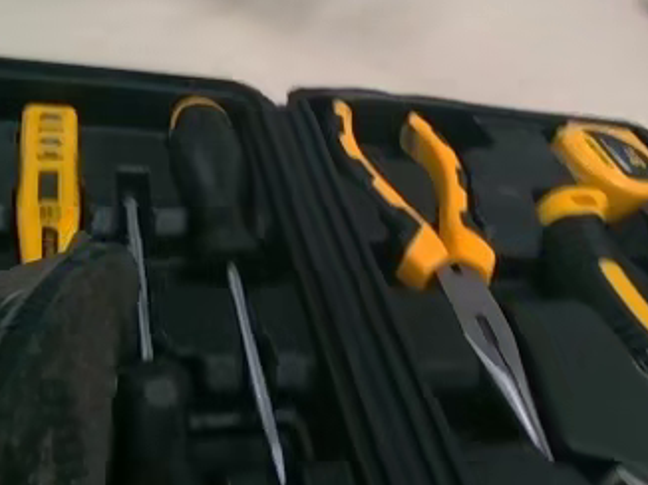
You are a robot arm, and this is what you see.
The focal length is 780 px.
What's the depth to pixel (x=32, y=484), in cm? 7 cm or so.
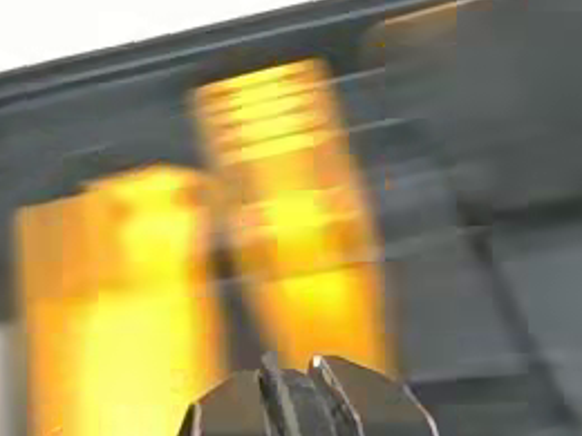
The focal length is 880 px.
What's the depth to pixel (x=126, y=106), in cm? 24 cm or so.
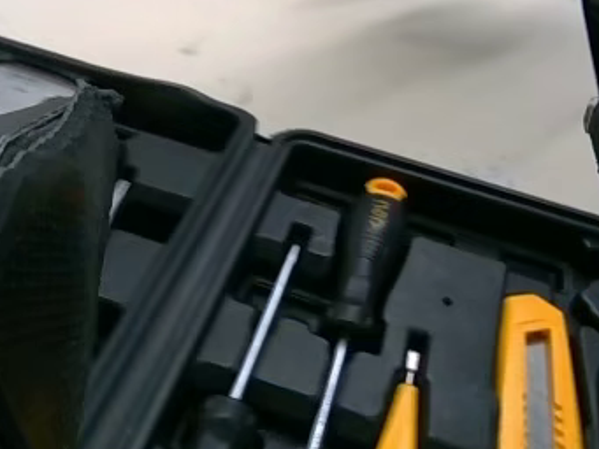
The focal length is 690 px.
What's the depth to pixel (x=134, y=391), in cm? 20 cm or so.
